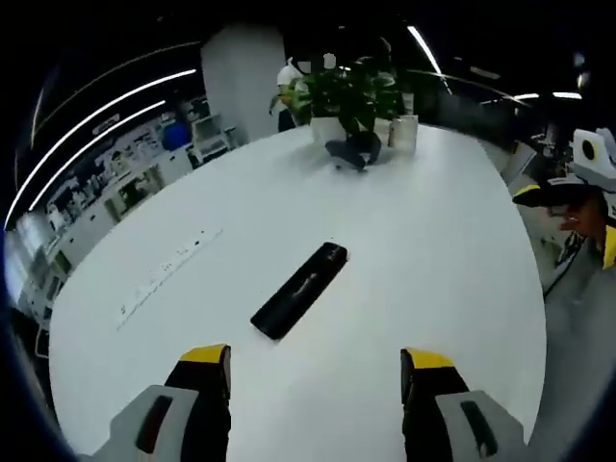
Locate the white table and estimate the distance from the camera (centimeters). (Use 'skip' if it's out of view.)

column 453, row 242, 28.1 cm

